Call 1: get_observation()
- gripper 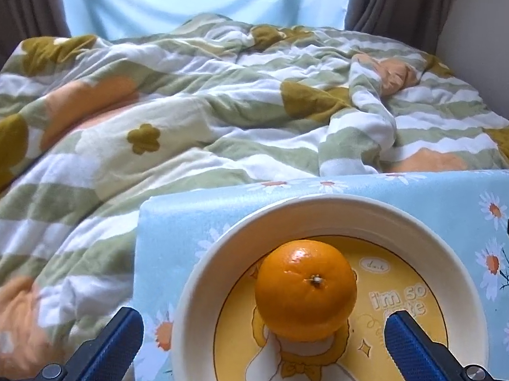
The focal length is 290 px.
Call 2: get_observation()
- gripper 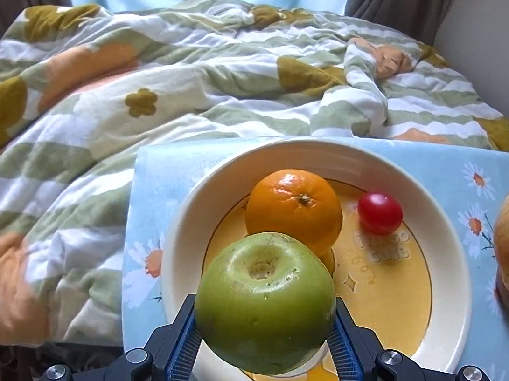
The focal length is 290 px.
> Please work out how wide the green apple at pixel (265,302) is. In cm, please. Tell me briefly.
Somewhere near 4.8 cm.
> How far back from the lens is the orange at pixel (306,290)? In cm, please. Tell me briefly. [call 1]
Estimated at 14.1 cm.
